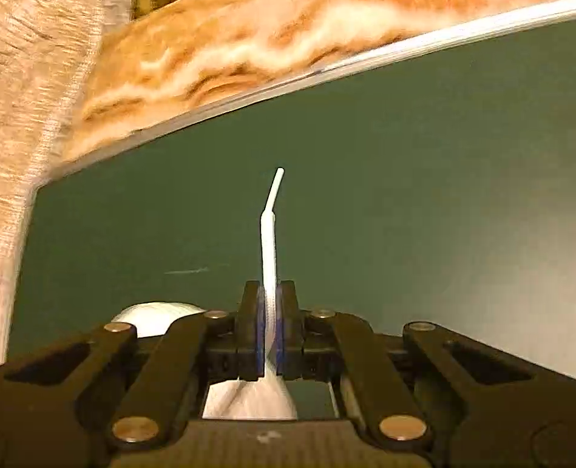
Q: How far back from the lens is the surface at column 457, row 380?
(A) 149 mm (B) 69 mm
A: B
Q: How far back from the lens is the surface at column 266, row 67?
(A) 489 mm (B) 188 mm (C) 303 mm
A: A
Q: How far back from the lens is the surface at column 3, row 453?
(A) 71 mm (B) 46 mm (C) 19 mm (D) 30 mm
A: B
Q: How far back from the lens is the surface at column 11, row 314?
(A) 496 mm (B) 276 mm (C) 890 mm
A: A
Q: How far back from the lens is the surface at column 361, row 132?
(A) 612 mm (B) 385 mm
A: B
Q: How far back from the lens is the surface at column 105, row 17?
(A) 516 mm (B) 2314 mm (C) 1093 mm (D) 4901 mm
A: C
